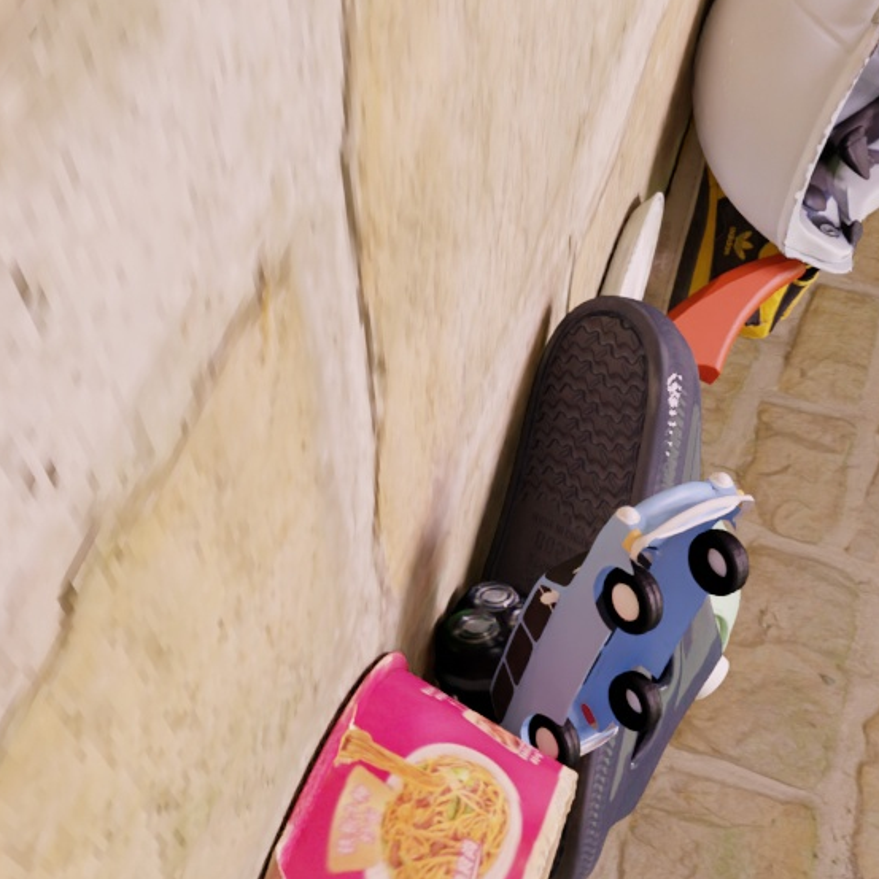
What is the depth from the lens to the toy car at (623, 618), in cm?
53.2
